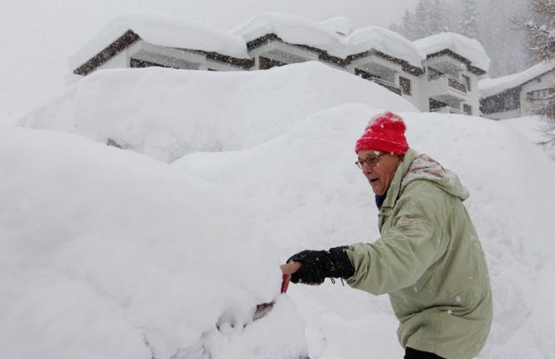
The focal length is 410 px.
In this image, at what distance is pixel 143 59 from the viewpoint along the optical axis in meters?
17.5

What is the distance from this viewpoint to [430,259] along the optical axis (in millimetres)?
1705

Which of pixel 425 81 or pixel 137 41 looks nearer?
pixel 137 41

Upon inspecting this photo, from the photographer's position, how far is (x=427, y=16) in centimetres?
4909

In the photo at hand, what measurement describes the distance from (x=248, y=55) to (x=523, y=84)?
32609mm

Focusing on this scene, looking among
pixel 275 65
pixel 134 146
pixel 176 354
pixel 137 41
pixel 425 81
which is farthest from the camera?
pixel 425 81

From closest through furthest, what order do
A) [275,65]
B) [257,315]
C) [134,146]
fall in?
[257,315] < [134,146] < [275,65]

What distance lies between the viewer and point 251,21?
18.2 metres

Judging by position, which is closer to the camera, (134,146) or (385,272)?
(385,272)

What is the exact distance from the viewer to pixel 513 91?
1620 inches

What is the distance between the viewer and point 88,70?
19875 mm

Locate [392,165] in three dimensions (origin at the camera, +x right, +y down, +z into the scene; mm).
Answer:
(594, -73, 2102)

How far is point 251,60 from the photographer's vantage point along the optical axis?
62.4ft

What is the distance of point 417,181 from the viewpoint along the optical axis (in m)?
1.85

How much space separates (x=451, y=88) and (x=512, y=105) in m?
21.6

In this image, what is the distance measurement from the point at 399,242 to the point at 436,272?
1.21 feet

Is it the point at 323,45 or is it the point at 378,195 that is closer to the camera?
the point at 378,195

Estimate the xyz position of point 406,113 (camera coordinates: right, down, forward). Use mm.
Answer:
(2029, -1044, 6395)

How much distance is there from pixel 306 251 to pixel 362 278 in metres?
0.25

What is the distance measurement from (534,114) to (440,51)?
1121 centimetres

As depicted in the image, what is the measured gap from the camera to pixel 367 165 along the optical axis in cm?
216

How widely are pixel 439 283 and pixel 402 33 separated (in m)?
58.0

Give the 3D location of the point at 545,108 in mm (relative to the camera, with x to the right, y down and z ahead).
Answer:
(9963, -2649, 15094)
